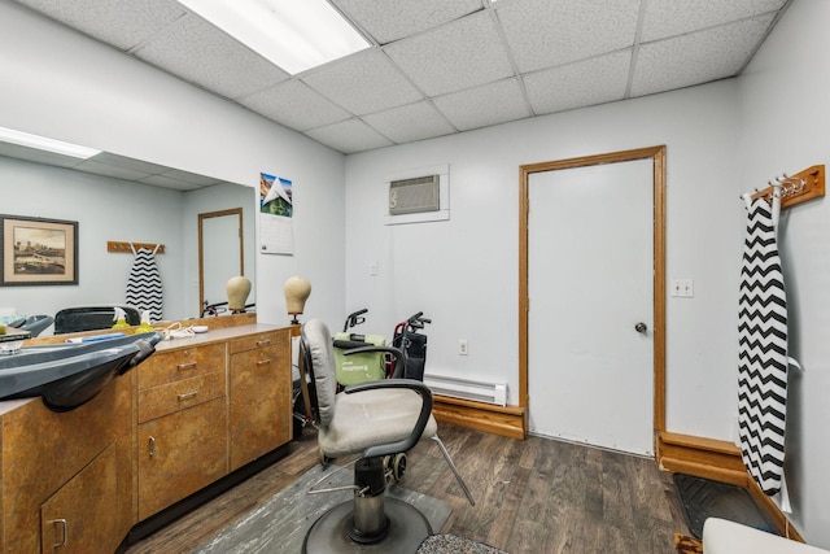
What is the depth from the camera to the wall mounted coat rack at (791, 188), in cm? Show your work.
Edge pixels: (752, 197), (825, 172)
True span across the line of sight ~ 32.9 cm
Span in pixels = sqrt((825 - 752)**2 + (197 - 172)**2) = 77 px
Focal length ~ 340 px
Distance = focal length * true span / span in pixels = 340 * 32.9 / 77 = 145.3 cm
